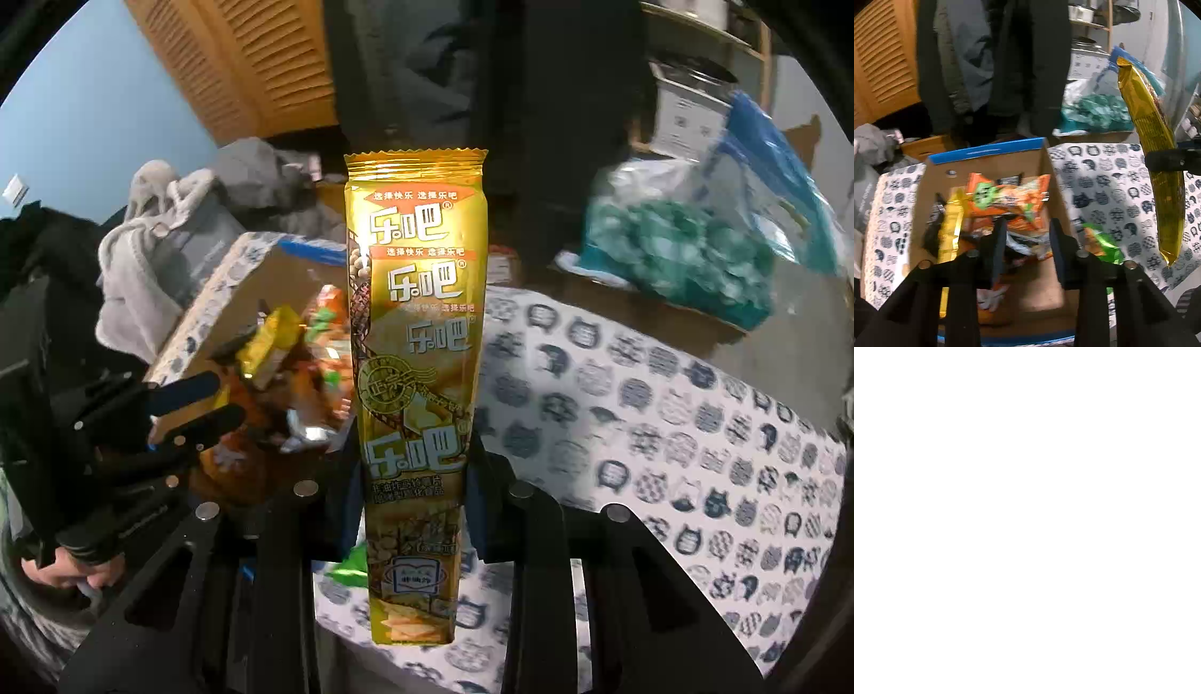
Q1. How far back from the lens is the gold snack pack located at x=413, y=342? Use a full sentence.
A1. The gold snack pack located at x=413, y=342 appears at a camera distance of 3.5 inches.

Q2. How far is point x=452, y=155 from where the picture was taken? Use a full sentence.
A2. Point x=452, y=155 lies at roughly 3.1 inches from the camera.

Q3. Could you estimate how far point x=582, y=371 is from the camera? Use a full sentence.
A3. Point x=582, y=371 sits 12.3 inches from the camera.

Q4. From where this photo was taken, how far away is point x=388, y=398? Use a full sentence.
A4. The depth at point x=388, y=398 is 3.6 inches.

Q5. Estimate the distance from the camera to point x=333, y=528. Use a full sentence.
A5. Measured from the camera, point x=333, y=528 is 2.7 inches away.

